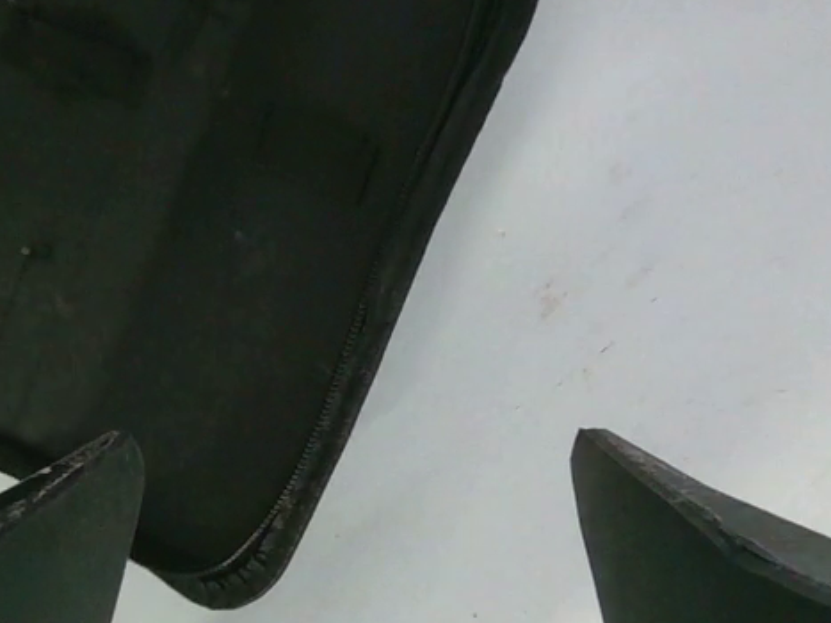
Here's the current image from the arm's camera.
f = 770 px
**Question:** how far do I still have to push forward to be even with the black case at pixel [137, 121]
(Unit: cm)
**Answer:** The forward offset of the black case at pixel [137, 121] from the gripper's fingertips along the tool axis is 12.1 cm.

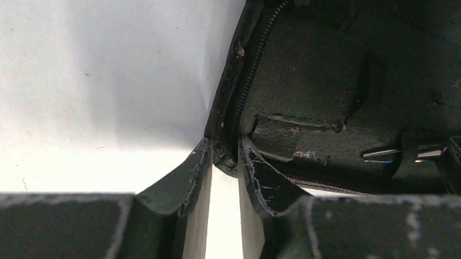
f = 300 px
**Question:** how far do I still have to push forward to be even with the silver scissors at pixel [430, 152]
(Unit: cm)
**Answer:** The forward offset of the silver scissors at pixel [430, 152] from the gripper's fingertips along the tool axis is 2.2 cm.

